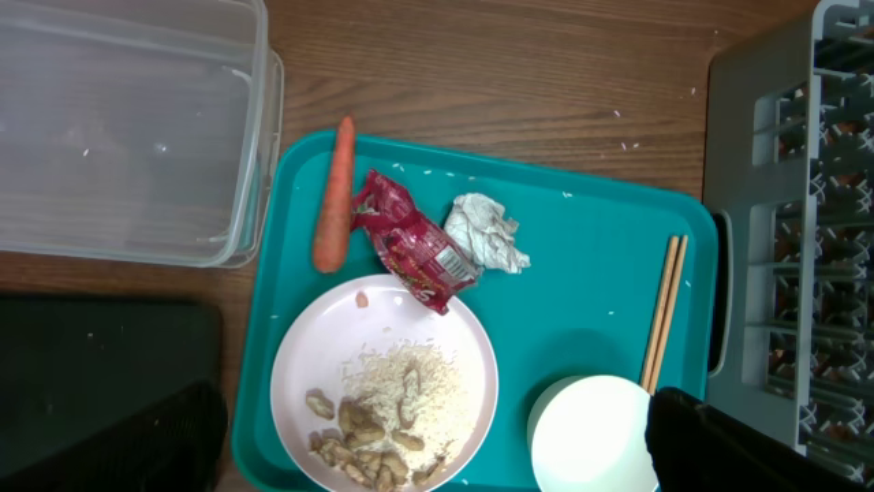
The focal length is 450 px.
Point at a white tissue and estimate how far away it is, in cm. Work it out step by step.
Pixel: (478, 227)
Endpoints: (456, 198), (520, 271)
Apparent span = sqrt((520 - 456)**2 + (271 - 198)**2) = 97 px
Actual span ~ 8.0 cm
Depth = focal length * actual span / apparent span = 450 * 8.0 / 97 = 37.1 cm
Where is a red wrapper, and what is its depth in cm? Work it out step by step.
Pixel: (419, 253)
Endpoints: (361, 191), (455, 292)
Apparent span = sqrt((455 - 361)**2 + (292 - 191)**2) = 138 px
Actual span ~ 11.5 cm
Depth = focal length * actual span / apparent span = 450 * 11.5 / 138 = 37.5 cm
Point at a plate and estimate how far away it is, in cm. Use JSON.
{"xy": [337, 330], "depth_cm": 37.5}
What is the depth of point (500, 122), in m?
0.413
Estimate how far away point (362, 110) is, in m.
0.394
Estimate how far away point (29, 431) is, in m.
0.337
